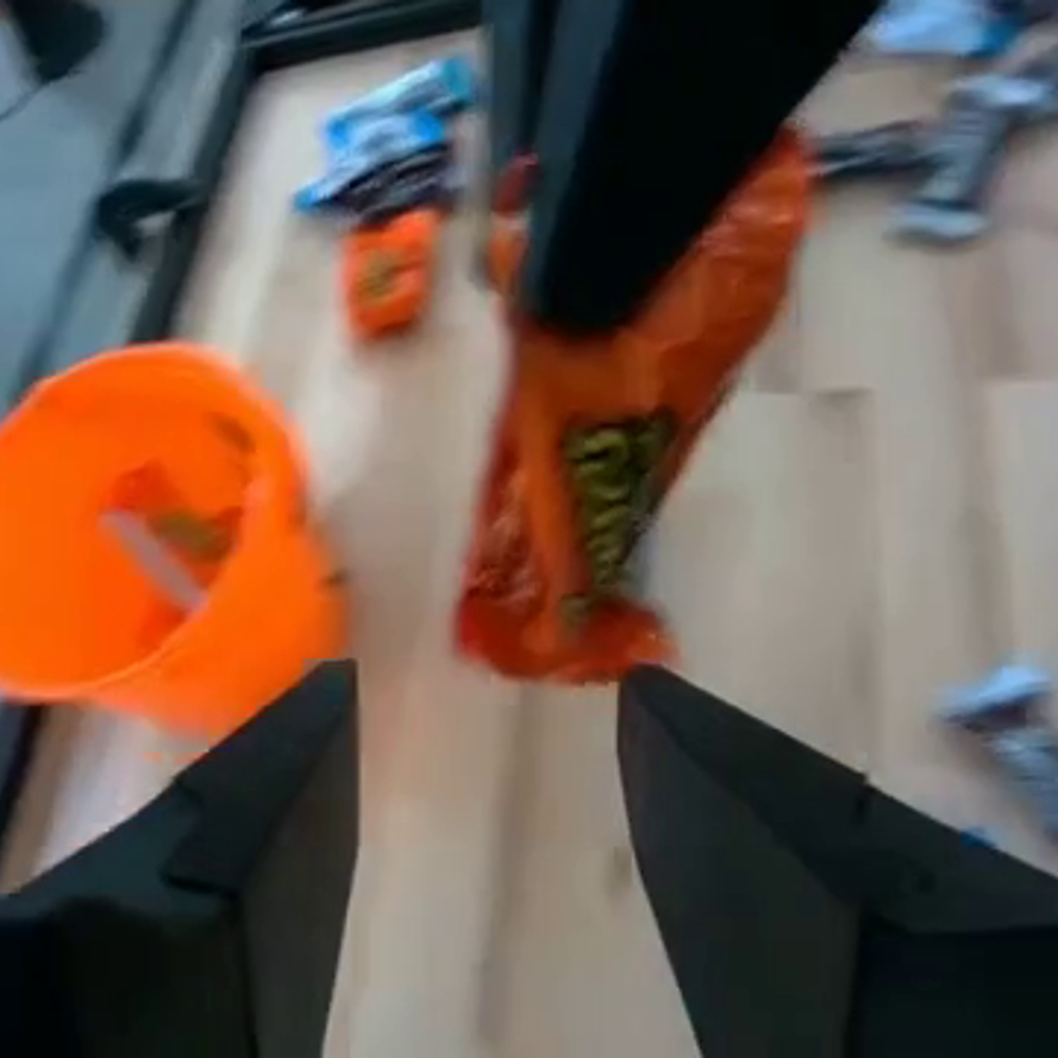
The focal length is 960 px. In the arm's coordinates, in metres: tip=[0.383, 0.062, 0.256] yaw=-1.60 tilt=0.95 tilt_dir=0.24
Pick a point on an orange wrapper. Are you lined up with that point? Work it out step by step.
Orange wrapper: at (615, 442)
Where the gripper would land if lowered vertically: (704, 974)
Error right in the image ≈ 0.019 m (as if seen from straight overhead; perspective puts the point's pixel left of the landing spot)
Error up in the image ≈ 0.024 m
Image right, in the arm's axes = (cos(yaw), sin(yaw)) = (cos(-1.60), sin(-1.60)) = (-0.029, -1.000)
Image up, in the arm's axes = (-sin(yaw), cos(yaw)) = (1.000, -0.029)
Move = error right * image right + error up * image up = 0.019 * (-0.029, -1.000) + 0.024 * (1.000, -0.029) = (0.023, -0.020) m
Target = tip + move = (0.383, 0.062) + (0.023, -0.020) = (0.406, 0.042) m
Length of the move = sqrt(0.023^2 + (-0.020)^2) = 0.030 m
Lined up (within 0.02 m)? 0.030 >= 0.02, so no
